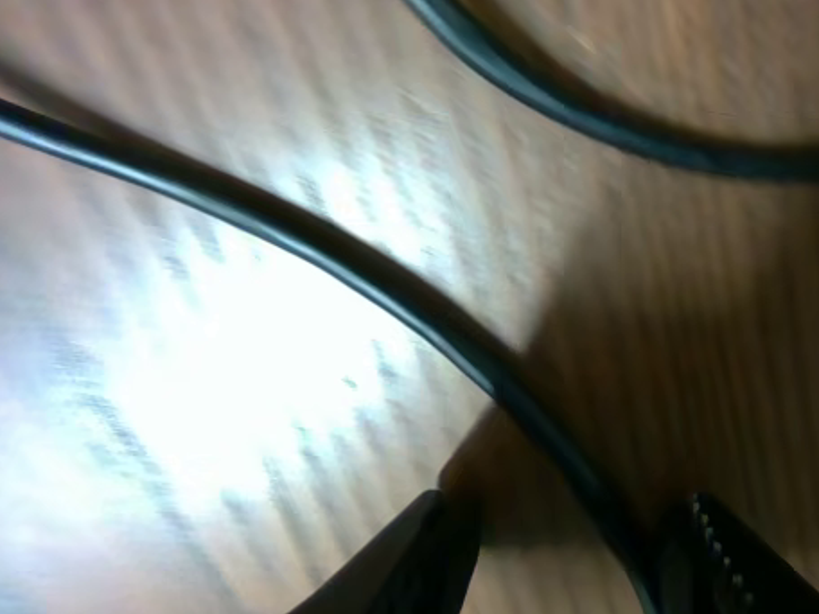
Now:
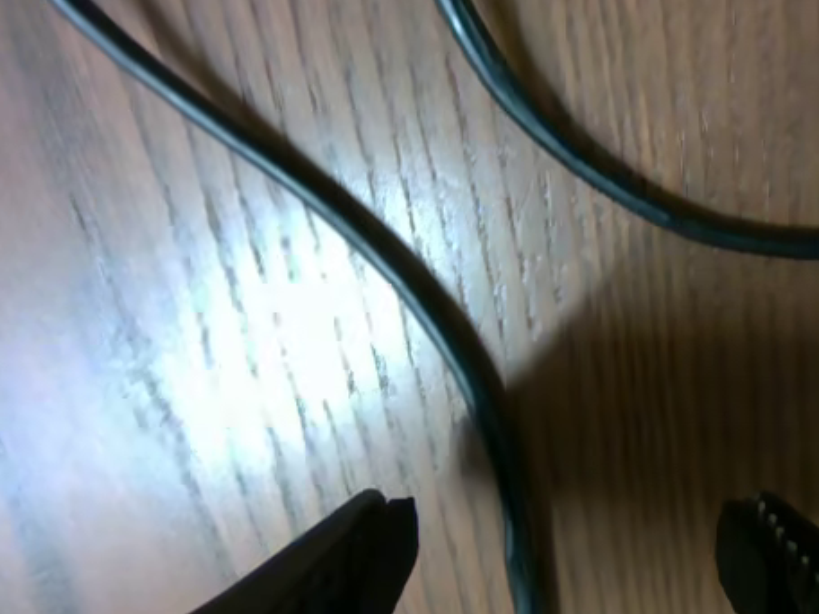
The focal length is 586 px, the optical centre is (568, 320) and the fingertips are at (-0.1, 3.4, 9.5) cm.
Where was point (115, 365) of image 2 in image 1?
[53, 395]
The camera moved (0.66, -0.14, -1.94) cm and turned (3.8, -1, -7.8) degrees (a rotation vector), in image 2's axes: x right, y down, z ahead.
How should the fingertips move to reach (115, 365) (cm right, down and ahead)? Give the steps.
Same point in image 1: (53, 395)
Lens distortion: small
Corrected for the turn = (53, 395) rotated by (-3.8, 1, 7.8) degrees = (60, 364)
Disparity in x = 60 - 115 = -55 px
Pixels from centre = 60 - 568 = -508 px
Depth = (focal length · move right - pixels from centre · move ahead) / disparity = (586 · 0.66 - (-508) · (-1.94)) / (-55) = (386.76 - 985.52) / (-55) = -598.76 / (-55) = 10.9 cm
Right of the camera = (x - centre x) · depth / focal length = (115 - 568) · 10.9 / 586 = -8.4 cm
Down from the camera = (y - centre y) · depth / focal length = (365 - 320) · 10.9 / 586 = 0.8 cm
Offset = (right, down, depth) - fingertips = (-8.4, 0.8, 10.9) - (-0.1, 3.4, 9.5) = (-8.3, -2.6, 1.4) cm
Between the fingers? no
